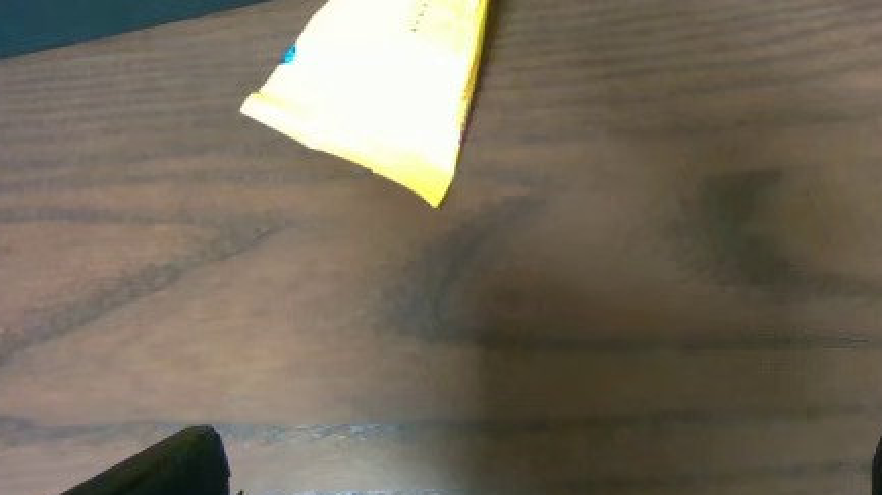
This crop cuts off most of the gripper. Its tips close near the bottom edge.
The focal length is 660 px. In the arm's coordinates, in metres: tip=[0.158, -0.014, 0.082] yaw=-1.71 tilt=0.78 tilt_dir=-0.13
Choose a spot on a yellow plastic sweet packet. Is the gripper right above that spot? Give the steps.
Yellow plastic sweet packet: pixel (367, 94)
Spot straight below the gripper: (542, 477)
Offset right in the image ≈ -0.054 m
Offset up in the image ≈ 0.111 m
Image right, in the arm's axes = (cos(yaw), sin(yaw)) = (cos(-1.71), sin(-1.71)) = (-0.139, -0.990)
Image up, in the arm's axes = (-sin(yaw), cos(yaw)) = (0.990, -0.139)
Move = offset right × image right + offset up × image up = -0.054 × (-0.139, -0.990) + 0.111 × (0.990, -0.139) = (0.117, 0.038) m
Target = tip + move = (0.158, -0.014) + (0.117, 0.038) = (0.275, 0.024) m
Length of the move = √(0.117² + 0.038²) = 0.123 m
Lined up (within 0.02 m)? 0.123 ≥ 0.02, so no
